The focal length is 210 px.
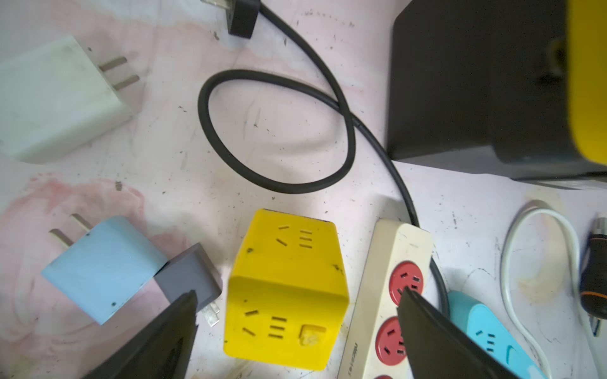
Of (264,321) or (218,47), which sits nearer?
(264,321)

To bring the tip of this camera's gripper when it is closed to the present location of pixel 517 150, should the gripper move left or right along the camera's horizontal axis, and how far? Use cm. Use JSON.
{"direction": "right", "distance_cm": 11.0}

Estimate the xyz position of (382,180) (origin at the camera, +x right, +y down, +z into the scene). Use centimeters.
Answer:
(8.5, -0.4, 21.8)

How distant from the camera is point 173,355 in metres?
0.079

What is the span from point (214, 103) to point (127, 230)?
0.101 meters

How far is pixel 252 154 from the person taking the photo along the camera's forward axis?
176mm

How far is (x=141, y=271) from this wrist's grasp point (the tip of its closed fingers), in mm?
101

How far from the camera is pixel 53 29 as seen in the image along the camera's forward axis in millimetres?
137

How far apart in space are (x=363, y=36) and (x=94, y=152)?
0.246 meters

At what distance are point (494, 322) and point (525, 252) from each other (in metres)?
0.149

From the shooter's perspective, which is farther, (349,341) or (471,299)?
(471,299)

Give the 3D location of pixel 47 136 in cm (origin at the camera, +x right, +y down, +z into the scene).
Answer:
(-14.0, -2.5, 11.8)

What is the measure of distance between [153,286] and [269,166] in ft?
0.387

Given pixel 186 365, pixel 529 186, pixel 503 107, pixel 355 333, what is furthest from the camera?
pixel 529 186

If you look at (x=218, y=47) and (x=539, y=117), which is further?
(x=218, y=47)

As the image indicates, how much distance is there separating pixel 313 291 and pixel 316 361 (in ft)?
0.119

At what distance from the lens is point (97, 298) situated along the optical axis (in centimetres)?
12.1

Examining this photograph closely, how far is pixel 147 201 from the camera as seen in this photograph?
151 mm

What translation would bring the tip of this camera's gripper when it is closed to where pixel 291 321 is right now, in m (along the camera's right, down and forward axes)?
(-0.004, 0.005, -0.003)

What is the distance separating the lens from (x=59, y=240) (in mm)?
136

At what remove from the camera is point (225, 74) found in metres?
0.164

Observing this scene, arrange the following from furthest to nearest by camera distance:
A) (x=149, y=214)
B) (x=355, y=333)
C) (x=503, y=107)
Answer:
(x=355, y=333) > (x=149, y=214) > (x=503, y=107)

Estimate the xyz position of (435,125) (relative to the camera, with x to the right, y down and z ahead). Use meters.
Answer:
(0.102, -0.042, 0.159)

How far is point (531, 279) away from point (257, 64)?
44.2 centimetres

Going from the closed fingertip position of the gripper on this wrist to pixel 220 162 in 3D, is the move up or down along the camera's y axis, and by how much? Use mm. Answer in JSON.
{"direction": "up", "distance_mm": 67}

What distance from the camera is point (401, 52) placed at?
20.4 centimetres

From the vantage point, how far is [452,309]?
0.226 metres
